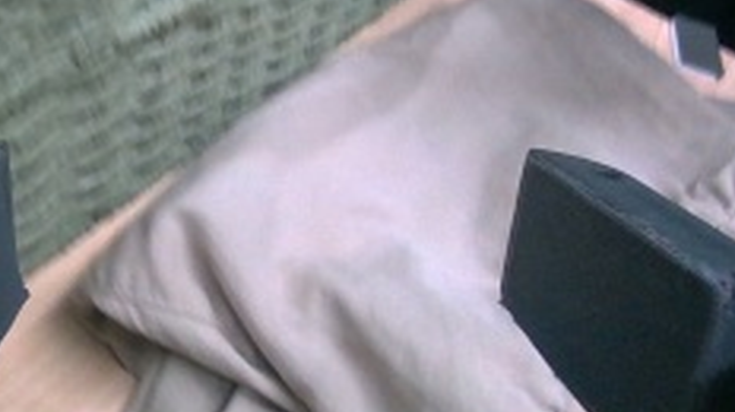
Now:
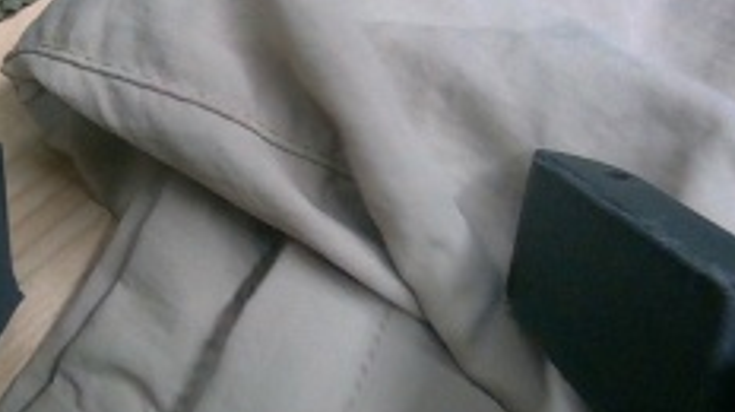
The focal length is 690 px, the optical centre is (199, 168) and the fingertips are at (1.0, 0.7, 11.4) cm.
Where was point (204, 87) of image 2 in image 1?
[187, 305]
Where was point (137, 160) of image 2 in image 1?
[151, 347]
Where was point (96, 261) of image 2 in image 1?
[129, 406]
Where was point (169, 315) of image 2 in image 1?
out of view
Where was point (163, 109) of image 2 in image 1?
[166, 319]
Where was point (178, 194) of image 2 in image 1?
[176, 365]
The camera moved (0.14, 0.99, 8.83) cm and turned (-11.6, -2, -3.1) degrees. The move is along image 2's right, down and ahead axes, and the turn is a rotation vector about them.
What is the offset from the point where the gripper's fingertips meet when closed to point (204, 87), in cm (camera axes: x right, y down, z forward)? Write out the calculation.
In image 1: (187, 305)
Lens distortion: small
Corrected for the turn = (187, 305) rotated by (11.6, 2, 3.1) degrees = (208, 163)
Shift in y = 163 - 87 = 76 px
Pixels from centre = 163 - 168 = -5 px
Depth = (focal length × move down - pixels from centre × move ahead) / shift = (690 × 0.99 - (-5) × 8.83) / 76 = (683.1 - (-44.15)) / 76 = 727.25 / 76 = 9.6 cm
Right of the camera = (x - centre x) × depth / focal length = (204 - 199) × 9.6 / 690 = 0.1 cm
Down from the camera = (y - centre y) × depth / focal length = (87 - 168) × 9.6 / 690 = -1.1 cm
Offset = (right, down, depth) - fingertips = (0.1, -1.1, 9.6) - (1.0, 0.7, 11.4) = (-0.9, -1.8, -1.8) cm
Is that point where the fingertips would close? no
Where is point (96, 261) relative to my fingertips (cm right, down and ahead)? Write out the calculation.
In image 1: (129, 406)
Lens distortion: small
Corrected for the turn = (129, 406) rotated by (11.6, 2, 3.1) degrees = (148, 254)
Shift in x = 148 - 96 = 52 px
Pixels from centre = 148 - 199 = -51 px
Depth = (focal length × move right - pixels from centre × move ahead) / shift = (690 × 0.14 - (-51) × 8.83) / 52 = (96.6 - (-450.33)) / 52 = 546.93 / 52 = 10.5 cm
Right of the camera = (x - centre x) × depth / focal length = (96 - 199) × 10.5 / 690 = -1.6 cm
Down from the camera = (y - centre y) × depth / focal length = (261 - 168) × 10.5 / 690 = 1.4 cm
Offset = (right, down, depth) - fingertips = (-1.6, 1.4, 10.5) - (1.0, 0.7, 11.4) = (-2.6, 0.7, -0.9) cm
Is that point where the fingertips would close? maybe
